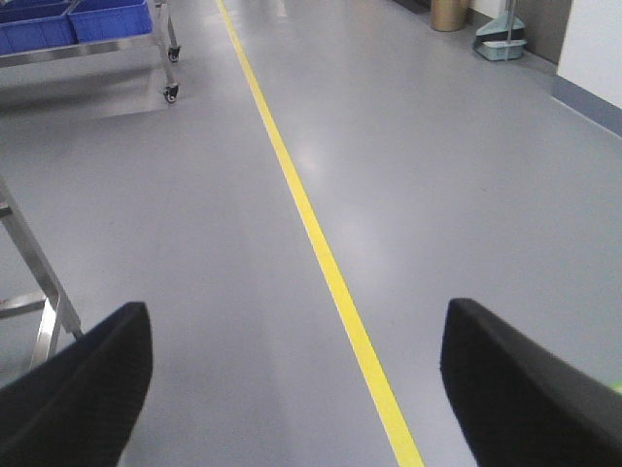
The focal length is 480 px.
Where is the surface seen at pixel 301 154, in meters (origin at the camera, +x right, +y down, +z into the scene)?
(0.010, -0.282, 2.325)

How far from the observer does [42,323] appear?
52.43 inches

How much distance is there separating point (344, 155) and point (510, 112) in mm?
930

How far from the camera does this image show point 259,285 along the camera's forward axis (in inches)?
55.37

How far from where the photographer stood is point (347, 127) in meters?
2.497

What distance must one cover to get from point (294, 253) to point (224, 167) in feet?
2.985

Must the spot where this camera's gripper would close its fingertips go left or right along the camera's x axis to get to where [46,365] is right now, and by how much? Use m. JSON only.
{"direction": "left", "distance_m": 0.046}

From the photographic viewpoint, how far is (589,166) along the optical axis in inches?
80.74

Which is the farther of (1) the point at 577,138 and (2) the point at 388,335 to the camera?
(1) the point at 577,138

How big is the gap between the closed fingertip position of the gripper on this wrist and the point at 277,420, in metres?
1.030

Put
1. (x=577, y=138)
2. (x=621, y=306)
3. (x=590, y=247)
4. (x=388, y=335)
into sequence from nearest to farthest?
1. (x=388, y=335)
2. (x=621, y=306)
3. (x=590, y=247)
4. (x=577, y=138)

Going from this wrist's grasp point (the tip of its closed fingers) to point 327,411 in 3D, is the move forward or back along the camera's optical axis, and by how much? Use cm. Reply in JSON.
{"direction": "forward", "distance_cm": 94.3}

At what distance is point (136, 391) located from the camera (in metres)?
0.111

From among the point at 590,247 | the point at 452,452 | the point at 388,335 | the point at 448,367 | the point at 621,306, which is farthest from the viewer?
the point at 590,247

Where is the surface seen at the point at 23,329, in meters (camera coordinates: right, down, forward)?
(-0.881, 0.374, 1.549)

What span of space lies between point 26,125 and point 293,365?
2.473 m

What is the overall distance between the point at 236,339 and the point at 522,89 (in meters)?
2.262

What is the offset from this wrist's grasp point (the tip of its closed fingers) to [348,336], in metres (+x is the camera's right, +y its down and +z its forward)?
(0.124, 0.285, 1.105)

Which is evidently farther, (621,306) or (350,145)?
(350,145)

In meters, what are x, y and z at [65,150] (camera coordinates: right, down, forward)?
(-1.232, -0.327, 2.548)

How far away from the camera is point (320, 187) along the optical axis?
2.082 metres

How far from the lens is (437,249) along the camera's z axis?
1472mm

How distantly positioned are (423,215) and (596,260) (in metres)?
0.589

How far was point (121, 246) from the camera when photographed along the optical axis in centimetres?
186.6

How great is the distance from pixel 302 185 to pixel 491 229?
78.4 centimetres

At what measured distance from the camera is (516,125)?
2382mm

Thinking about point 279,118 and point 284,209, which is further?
point 279,118
